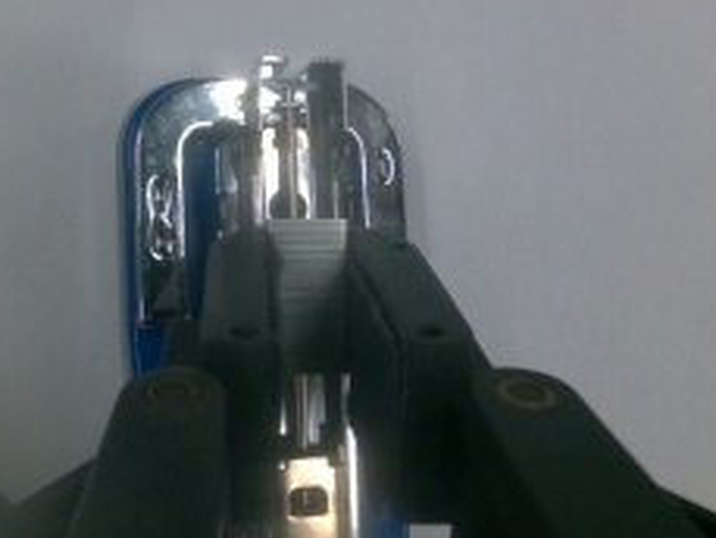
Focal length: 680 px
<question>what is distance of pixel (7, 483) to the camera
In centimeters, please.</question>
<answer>Roughly 12.7 cm from the viewpoint.</answer>
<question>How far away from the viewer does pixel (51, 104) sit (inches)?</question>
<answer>5.2 in or so.</answer>
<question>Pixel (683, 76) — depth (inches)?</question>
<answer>About 7.0 in from the camera.</answer>
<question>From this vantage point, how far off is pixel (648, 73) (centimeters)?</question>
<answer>That's 17.6 cm.</answer>
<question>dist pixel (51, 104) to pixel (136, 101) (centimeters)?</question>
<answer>Around 1.7 cm, point to point.</answer>
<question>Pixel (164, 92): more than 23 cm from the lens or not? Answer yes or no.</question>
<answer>no</answer>
